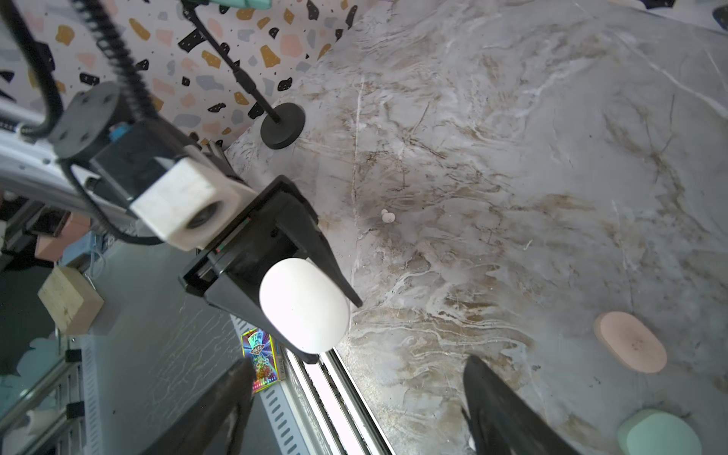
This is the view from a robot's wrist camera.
Relative to the camera, the point at (x=186, y=90) is deeper than the point at (x=494, y=25) by 9.2 cm.
The point at (x=347, y=196) is at a depth of 48.2 cm.
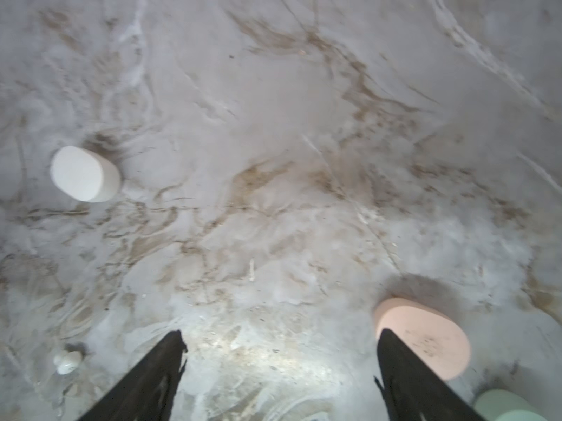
The point at (x=80, y=370) is at a depth of 23.9 cm.
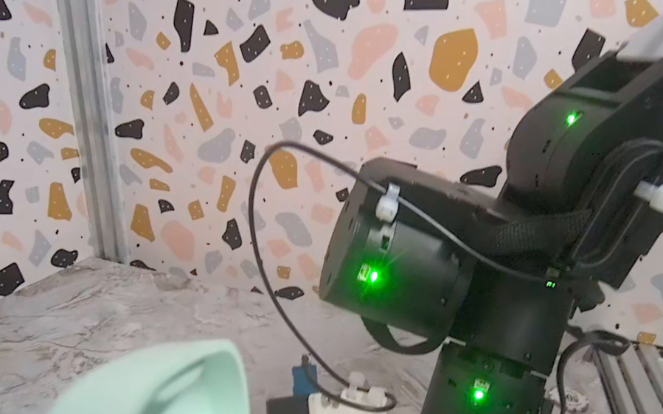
The point at (x=228, y=180) is at a depth of 73.8 cm.
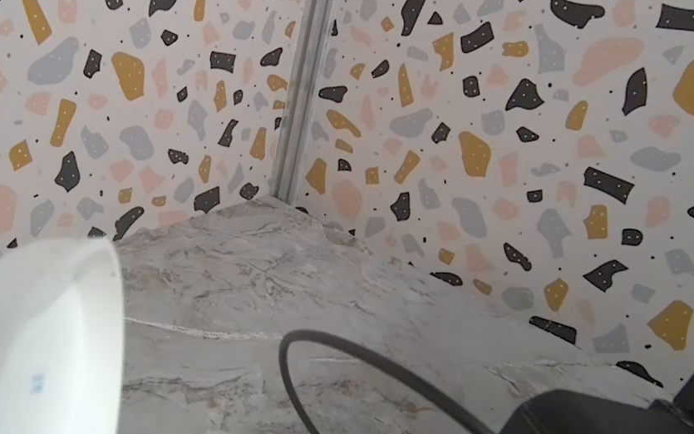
The point at (x=228, y=386) is at a depth of 47.4 cm.
